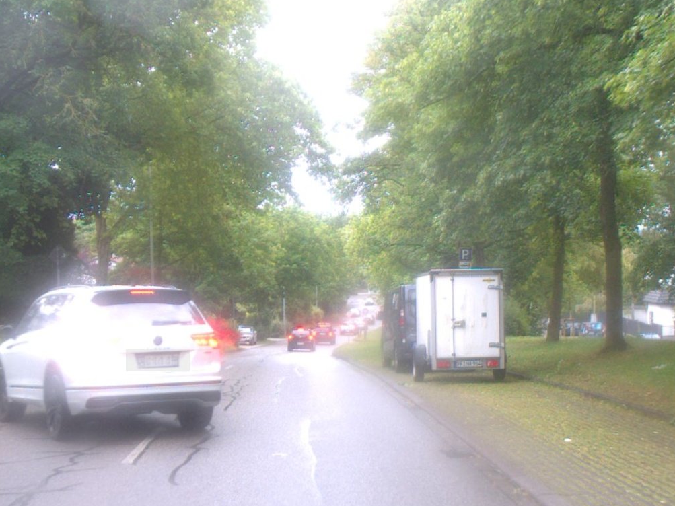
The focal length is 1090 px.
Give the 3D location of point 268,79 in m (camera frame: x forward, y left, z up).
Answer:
(29.97, 1.88, 4.55)

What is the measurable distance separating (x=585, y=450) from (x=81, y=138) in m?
19.1

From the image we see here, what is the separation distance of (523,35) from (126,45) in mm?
14793

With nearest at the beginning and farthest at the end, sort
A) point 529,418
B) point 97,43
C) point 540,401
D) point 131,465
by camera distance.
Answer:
point 131,465 → point 529,418 → point 540,401 → point 97,43

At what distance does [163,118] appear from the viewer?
96.9 feet

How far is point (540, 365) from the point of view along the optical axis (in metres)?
22.2

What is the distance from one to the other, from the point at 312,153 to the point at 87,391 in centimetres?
2449

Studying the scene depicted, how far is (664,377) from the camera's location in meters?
16.0

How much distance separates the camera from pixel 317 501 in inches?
321

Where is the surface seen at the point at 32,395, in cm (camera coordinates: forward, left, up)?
(1304, 368, -163)

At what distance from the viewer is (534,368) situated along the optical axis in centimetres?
2141

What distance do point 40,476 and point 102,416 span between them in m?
2.28

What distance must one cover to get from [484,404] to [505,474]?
5.91 meters

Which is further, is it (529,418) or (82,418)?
(529,418)

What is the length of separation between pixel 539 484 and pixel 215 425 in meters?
4.17

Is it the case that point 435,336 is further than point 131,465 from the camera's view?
Yes

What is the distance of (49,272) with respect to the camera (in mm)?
31861

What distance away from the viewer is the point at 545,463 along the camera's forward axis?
9996mm

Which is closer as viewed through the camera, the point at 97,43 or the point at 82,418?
the point at 82,418

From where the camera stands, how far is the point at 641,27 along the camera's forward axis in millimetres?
11929

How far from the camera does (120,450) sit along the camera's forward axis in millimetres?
11108

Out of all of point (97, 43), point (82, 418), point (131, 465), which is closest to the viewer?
point (131, 465)

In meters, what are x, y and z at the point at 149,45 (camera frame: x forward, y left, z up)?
(25.26, 4.35, 4.56)
